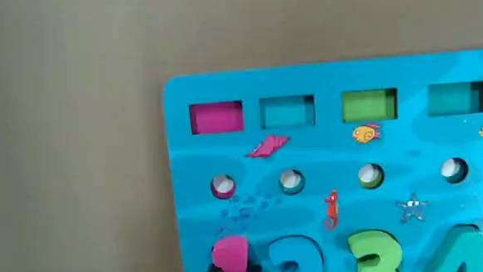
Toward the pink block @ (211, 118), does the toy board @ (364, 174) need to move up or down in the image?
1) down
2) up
2
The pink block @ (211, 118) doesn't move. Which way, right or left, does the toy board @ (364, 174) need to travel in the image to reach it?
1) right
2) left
2
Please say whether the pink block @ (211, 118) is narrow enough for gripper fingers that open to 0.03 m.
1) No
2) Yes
2
